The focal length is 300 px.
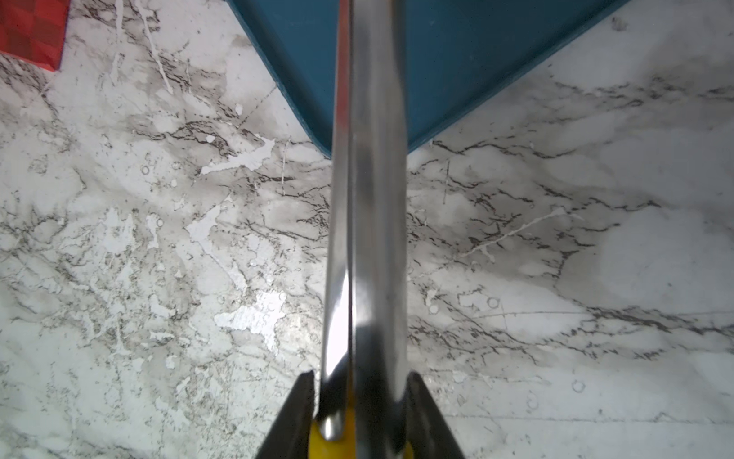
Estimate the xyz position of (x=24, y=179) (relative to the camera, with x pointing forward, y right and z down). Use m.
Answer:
(0.196, -0.231, -0.031)

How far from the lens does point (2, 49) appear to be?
157 mm

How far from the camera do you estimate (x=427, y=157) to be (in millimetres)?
149

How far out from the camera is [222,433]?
0.189 metres

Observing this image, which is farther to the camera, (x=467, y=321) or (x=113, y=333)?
(x=113, y=333)

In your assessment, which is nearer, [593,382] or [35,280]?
[593,382]

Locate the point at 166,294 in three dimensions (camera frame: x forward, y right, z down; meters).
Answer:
(0.185, -0.124, 0.037)

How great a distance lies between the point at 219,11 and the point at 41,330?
236 millimetres

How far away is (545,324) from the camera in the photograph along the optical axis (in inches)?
5.82

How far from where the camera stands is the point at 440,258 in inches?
6.02

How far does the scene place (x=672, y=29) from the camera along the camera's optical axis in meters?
0.126

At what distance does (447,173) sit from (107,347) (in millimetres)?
239

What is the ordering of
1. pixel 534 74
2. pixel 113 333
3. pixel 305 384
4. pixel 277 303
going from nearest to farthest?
1. pixel 305 384
2. pixel 534 74
3. pixel 277 303
4. pixel 113 333

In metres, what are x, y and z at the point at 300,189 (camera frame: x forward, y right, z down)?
(0.162, -0.036, -0.020)

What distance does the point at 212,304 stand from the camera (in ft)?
0.590

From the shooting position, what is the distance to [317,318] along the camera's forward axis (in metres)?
0.168

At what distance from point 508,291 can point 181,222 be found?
0.604 feet

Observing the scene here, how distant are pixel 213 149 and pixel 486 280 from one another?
16.1 centimetres

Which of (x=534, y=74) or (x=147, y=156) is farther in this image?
(x=147, y=156)

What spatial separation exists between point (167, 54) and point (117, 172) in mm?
74

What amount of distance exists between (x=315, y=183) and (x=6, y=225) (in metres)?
0.228

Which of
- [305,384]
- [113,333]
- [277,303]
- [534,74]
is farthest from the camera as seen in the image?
[113,333]

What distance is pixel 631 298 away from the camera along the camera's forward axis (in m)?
0.140
